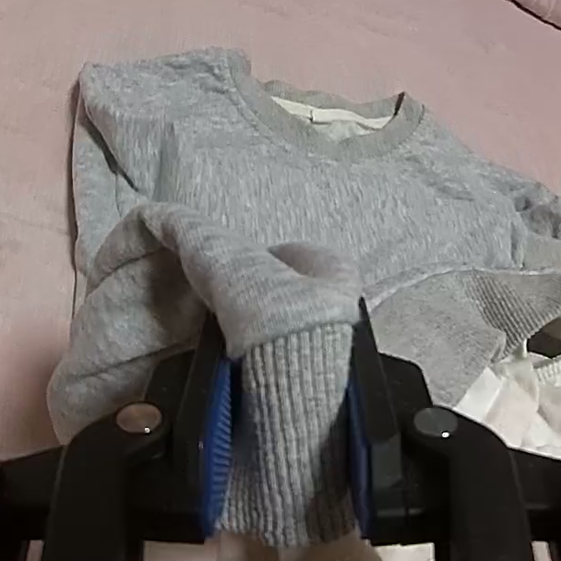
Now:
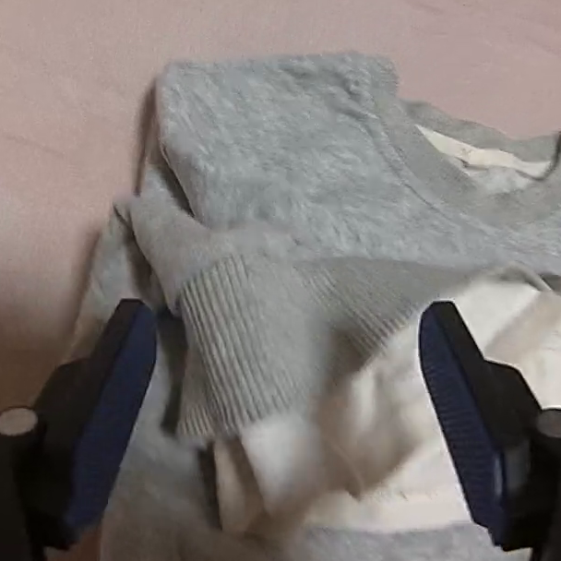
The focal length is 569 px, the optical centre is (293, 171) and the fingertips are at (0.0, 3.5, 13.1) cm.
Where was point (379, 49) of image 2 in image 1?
[236, 43]
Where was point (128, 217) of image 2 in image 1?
[69, 162]
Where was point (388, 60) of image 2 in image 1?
[242, 50]
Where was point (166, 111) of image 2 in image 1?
[87, 97]
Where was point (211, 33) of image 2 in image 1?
[113, 41]
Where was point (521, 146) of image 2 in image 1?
[364, 107]
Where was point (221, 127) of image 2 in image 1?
[125, 106]
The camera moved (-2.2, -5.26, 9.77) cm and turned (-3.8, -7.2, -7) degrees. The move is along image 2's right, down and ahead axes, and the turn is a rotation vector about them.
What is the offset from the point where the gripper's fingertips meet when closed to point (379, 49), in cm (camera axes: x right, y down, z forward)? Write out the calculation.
Match in image 1: (236, 43)
Lens distortion: small
Corrected for the turn = (236, 43) rotated by (3.8, 7.2, 7) degrees = (326, 1)
Parallax in x = 326 - 379 = -53 px
Pixels from centre = 326 - 293 = 33 px
Depth = (focal length * move right - pixels from centre * move ahead) / parallax = (569 * (-2.2) - 33 * 9.77) / (-53) = (-1251.8 - 322.41) / (-53) = -1574.21 / (-53) = 29.7 cm
Right of the camera ≈ 4.6 cm
Down from the camera ≈ -6.5 cm
From the fingertips = (right, down, depth) - fingertips = (4.6, -6.5, 29.7) - (0.0, 3.5, 13.1) = (4.6, -10.0, 16.6) cm
Between the fingers? no
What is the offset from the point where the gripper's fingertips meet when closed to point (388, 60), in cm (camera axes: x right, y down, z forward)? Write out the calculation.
Match in image 1: (242, 50)
Lens distortion: small
Corrected for the turn = (242, 50) rotated by (3.8, 7.2, 7) degrees = (331, 9)
Parallax in x = 331 - 388 = -57 px
Pixels from centre = 331 - 293 = 38 px
Depth = (focal length * move right - pixels from centre * move ahead) / parallax = (569 * (-2.2) - 38 * 9.77) / (-57) = (-1251.8 - 371.26) / (-57) = -1623.06 / (-57) = 28.5 cm
Right of the camera ≈ 4.9 cm
Down from the camera ≈ -5.7 cm
From the fingertips = (right, down, depth) - fingertips = (4.9, -5.7, 28.5) - (0.0, 3.5, 13.1) = (4.9, -9.2, 15.4) cm
Between the fingers? no
